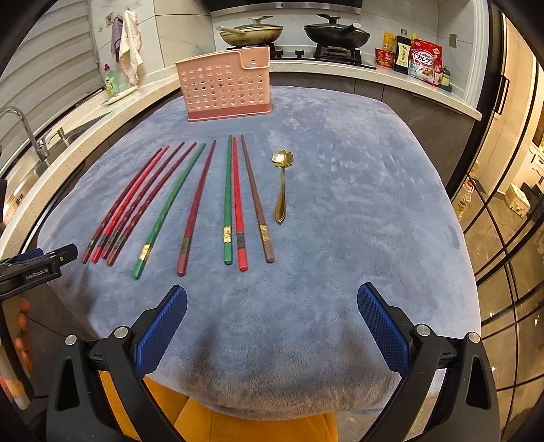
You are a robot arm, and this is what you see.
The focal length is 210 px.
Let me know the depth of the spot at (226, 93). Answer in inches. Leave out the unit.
13.6

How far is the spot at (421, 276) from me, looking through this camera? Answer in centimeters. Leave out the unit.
16.7

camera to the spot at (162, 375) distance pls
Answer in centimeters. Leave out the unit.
12.3

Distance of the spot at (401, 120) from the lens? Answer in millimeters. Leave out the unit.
386

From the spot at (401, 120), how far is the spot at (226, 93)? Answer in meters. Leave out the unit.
0.398

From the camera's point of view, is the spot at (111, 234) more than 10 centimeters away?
yes

